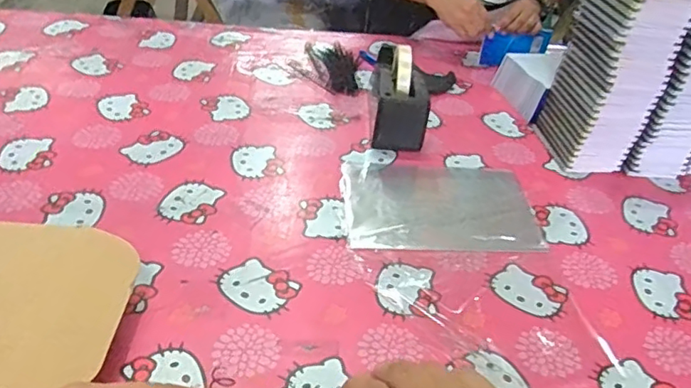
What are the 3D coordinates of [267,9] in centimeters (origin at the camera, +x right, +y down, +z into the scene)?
(-34.3, -81.7, 250.2)

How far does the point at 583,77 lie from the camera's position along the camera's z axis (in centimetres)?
82.8

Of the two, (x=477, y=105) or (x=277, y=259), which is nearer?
(x=277, y=259)

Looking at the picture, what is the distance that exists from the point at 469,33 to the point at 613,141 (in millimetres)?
406

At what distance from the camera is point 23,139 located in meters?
0.826

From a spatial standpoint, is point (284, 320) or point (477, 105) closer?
point (284, 320)

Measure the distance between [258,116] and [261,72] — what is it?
14.9 centimetres

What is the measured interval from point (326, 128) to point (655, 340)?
54.8 cm

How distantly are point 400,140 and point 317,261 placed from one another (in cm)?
27.8

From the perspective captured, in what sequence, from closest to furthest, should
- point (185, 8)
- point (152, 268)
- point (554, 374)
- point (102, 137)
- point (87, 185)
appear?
point (554, 374) < point (152, 268) < point (87, 185) < point (102, 137) < point (185, 8)

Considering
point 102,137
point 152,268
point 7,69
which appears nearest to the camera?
point 152,268

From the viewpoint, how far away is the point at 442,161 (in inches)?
34.55

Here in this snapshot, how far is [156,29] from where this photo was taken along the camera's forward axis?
1163 mm

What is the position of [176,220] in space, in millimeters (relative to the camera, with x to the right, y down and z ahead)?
(-216, 34, 721)

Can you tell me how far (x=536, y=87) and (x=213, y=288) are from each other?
2.155 feet

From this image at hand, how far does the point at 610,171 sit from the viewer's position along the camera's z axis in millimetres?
890

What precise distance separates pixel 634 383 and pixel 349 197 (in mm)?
404

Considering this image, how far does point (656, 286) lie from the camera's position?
2.316 feet

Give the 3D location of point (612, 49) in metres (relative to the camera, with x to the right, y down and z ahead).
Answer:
(0.358, -0.194, 0.759)

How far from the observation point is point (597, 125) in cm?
82.9

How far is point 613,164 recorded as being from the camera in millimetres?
883

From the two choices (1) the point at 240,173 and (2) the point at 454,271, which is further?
(1) the point at 240,173

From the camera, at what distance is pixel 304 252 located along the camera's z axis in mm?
692
